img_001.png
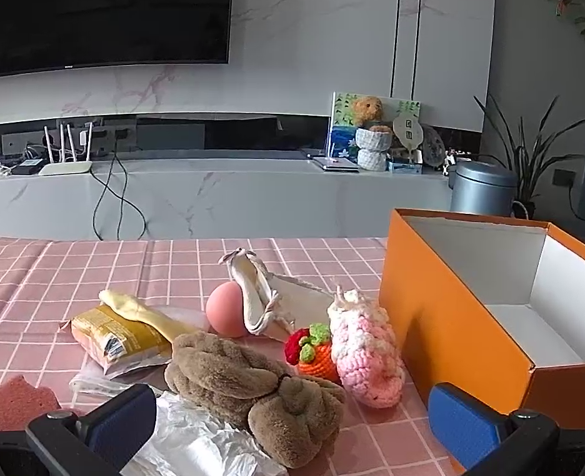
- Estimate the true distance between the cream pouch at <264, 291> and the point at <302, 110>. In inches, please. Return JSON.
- {"answer_in": 60.5}
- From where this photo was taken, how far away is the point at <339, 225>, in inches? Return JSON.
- {"answer_in": 70.4}
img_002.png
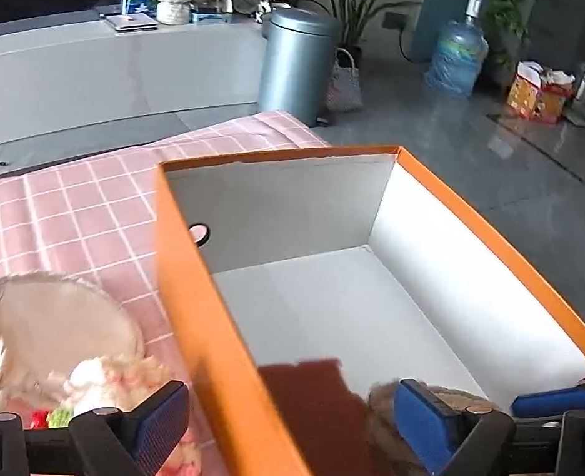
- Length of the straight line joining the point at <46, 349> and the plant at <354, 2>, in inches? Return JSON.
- {"answer_in": 75.1}
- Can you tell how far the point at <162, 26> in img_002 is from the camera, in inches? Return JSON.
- {"answer_in": 55.7}
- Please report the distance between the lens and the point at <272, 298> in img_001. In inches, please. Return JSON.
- {"answer_in": 16.6}
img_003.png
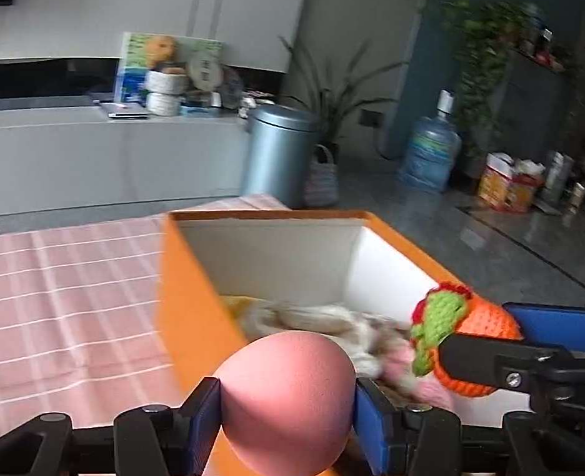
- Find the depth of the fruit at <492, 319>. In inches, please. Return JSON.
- {"answer_in": 6.6}
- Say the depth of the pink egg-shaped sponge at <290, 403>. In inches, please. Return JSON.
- {"answer_in": 4.9}
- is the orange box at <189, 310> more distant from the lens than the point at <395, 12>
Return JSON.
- {"answer": false}
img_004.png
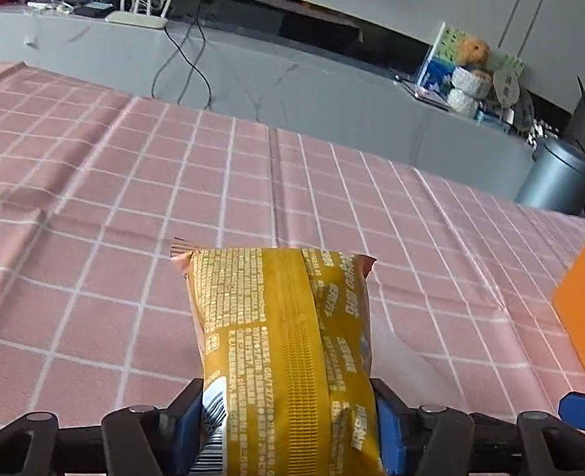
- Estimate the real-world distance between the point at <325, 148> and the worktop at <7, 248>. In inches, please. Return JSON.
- {"answer_in": 14.4}
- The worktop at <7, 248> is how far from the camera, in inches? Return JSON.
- {"answer_in": 9.5}
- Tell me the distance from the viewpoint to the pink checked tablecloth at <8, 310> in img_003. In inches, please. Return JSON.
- {"answer_in": 15.1}
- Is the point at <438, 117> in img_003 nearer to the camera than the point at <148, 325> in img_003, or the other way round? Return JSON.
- {"answer": "point at <148, 325> in img_003"}
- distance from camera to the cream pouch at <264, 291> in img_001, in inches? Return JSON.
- {"answer_in": 17.4}
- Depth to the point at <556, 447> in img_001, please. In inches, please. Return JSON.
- {"answer_in": 3.3}
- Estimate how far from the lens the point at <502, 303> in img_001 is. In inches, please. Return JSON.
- {"answer_in": 21.3}
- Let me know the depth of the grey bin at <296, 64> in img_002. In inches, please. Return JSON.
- {"answer_in": 58.8}
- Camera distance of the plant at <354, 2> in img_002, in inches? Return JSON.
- {"answer_in": 70.9}
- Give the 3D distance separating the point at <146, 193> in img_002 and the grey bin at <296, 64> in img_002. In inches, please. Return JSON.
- {"answer_in": 45.8}
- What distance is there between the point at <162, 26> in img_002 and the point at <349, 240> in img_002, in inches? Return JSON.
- {"answer_in": 51.2}
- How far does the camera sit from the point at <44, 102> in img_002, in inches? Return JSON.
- {"answer_in": 50.3}
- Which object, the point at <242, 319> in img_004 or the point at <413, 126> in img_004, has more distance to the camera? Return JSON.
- {"answer": "point at <413, 126> in img_004"}
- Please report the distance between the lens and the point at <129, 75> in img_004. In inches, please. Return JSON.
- {"answer_in": 54.3}
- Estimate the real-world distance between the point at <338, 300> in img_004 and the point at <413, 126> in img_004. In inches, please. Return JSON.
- {"answer_in": 59.2}
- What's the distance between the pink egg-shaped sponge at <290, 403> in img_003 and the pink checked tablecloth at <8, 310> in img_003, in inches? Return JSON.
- {"answer_in": 14.7}
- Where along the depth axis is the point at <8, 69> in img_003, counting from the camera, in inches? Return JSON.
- {"answer_in": 53.3}
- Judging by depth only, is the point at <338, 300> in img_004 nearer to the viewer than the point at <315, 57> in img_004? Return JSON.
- {"answer": true}
